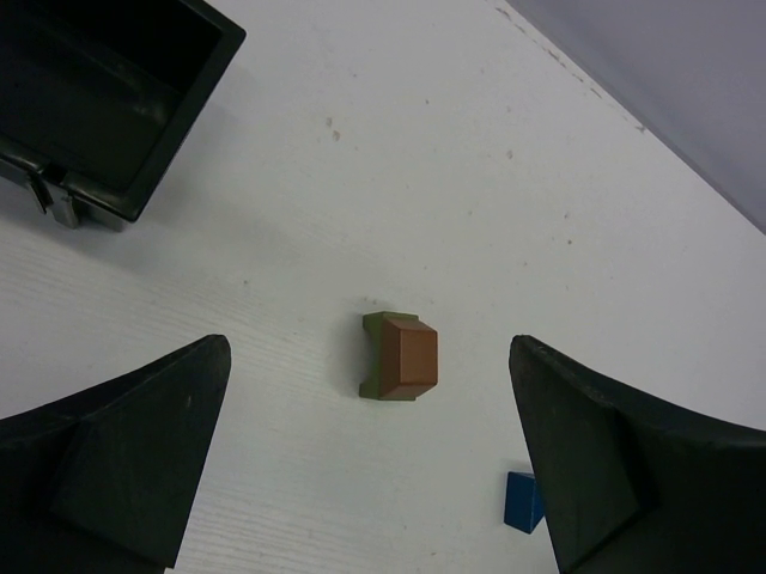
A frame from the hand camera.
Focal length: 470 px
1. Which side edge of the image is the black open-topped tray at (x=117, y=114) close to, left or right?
Left.
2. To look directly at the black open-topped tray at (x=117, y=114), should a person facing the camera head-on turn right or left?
Right.
